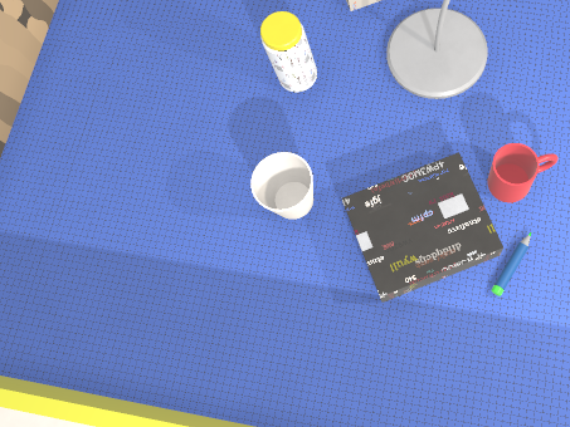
Q: Which has more distance from the camera: pixel (264,83) or the box at pixel (422,226)? Answer in JSON.
A: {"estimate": "pixel (264,83)"}
Q: depth of the cup at pixel (283,185)
In inches, please. Roughly is fine. Answer in JSON.
A: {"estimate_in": 41}
Q: If I'm looking through this camera, how far away is the jar at pixel (288,50)? In inches, please. Roughly is fine. Answer in JSON.
A: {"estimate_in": 38}
